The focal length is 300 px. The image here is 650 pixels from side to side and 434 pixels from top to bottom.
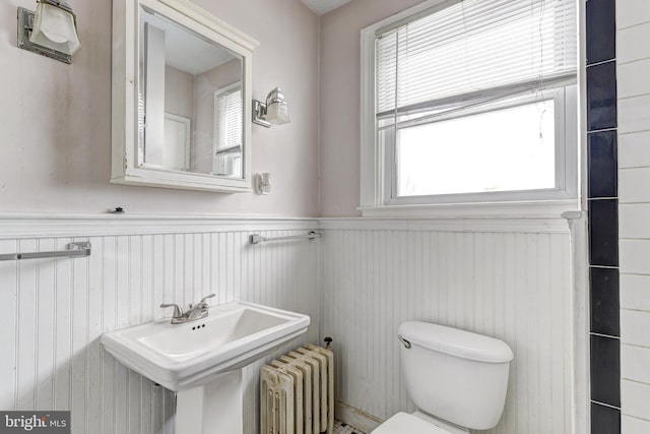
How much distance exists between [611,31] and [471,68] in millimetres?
747

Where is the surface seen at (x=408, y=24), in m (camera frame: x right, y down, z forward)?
(0.46, -1.05, 1.63)

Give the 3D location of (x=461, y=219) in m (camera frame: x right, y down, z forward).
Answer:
(0.63, 0.01, 1.38)

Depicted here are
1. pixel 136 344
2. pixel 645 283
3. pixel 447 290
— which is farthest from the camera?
pixel 447 290

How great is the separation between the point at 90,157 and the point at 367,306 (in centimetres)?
143

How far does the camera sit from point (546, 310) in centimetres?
118

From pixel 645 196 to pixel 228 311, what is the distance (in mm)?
1392

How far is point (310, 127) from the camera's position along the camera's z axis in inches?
74.5

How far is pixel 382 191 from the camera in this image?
1.72 metres

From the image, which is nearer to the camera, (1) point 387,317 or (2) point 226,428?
(2) point 226,428

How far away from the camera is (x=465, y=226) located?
1.37 m

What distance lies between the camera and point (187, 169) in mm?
1201

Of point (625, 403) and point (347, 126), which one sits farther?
point (347, 126)

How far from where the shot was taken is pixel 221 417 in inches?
41.5

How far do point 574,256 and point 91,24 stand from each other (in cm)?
166

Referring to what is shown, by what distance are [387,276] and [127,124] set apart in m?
1.34

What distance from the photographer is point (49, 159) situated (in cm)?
92

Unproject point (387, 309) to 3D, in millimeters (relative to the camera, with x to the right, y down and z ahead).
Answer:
(340, 503, 1619)

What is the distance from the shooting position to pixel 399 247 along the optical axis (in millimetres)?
1578

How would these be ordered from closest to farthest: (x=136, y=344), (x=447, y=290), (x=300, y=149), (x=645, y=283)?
(x=645, y=283)
(x=136, y=344)
(x=447, y=290)
(x=300, y=149)

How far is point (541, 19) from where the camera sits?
1257mm

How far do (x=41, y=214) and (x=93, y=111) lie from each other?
380 millimetres

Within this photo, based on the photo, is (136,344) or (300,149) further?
(300,149)
